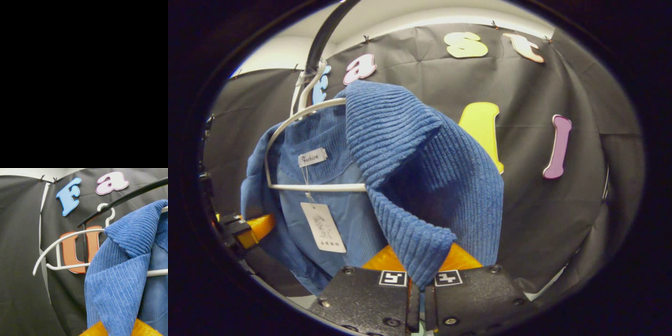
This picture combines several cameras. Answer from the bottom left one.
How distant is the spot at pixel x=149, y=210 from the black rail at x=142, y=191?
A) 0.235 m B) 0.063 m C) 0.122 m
C
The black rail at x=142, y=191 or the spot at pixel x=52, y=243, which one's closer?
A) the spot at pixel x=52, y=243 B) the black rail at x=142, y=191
B
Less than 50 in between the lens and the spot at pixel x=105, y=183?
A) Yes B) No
A
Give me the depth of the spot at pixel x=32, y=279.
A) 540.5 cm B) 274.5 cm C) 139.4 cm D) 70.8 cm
D
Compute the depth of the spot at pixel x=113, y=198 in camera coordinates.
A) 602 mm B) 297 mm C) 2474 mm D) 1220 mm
A
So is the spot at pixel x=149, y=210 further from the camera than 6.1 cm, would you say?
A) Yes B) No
A
